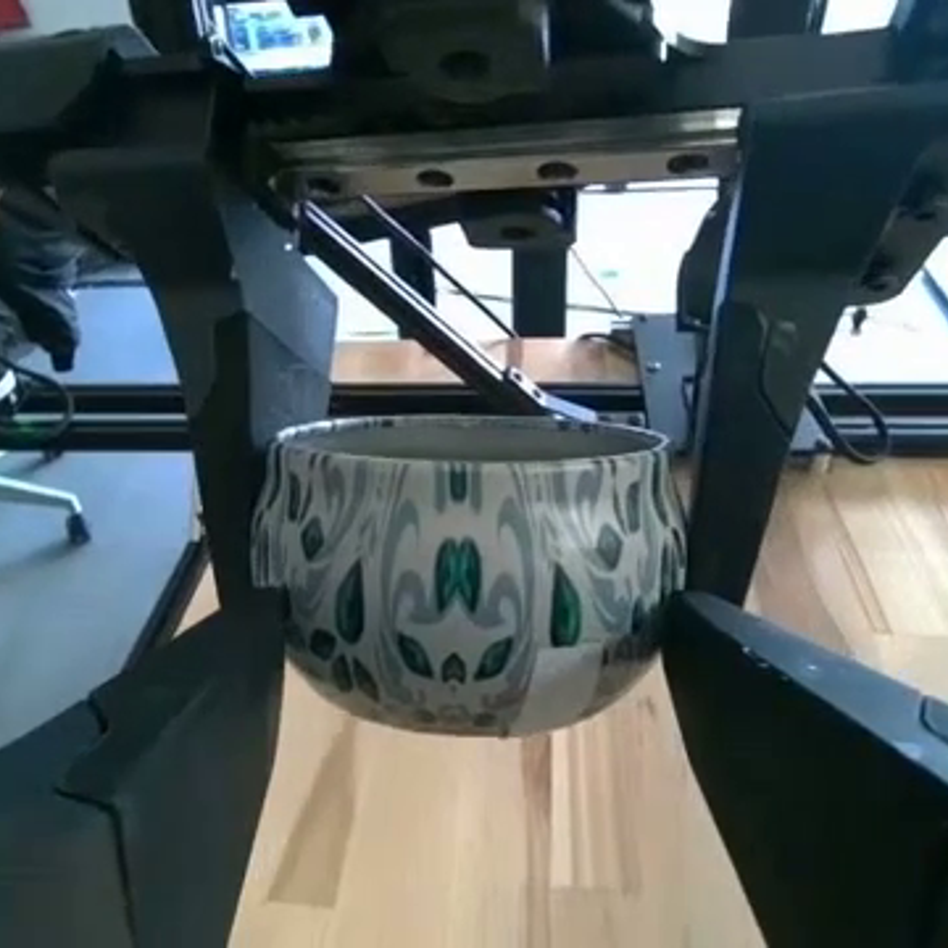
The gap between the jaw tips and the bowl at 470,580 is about 0.7 inches.
